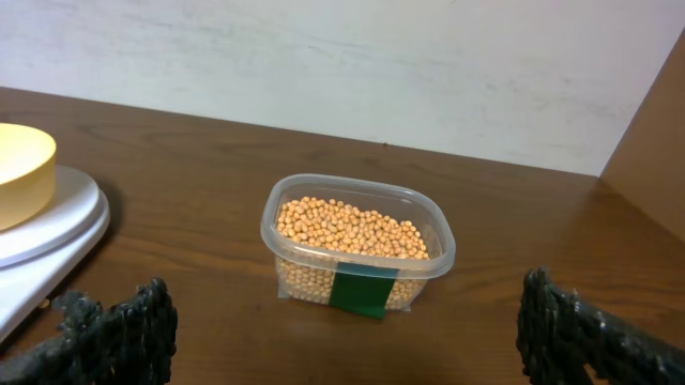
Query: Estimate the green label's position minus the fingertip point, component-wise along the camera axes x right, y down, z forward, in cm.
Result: [1.8, 3.6, 17.3]
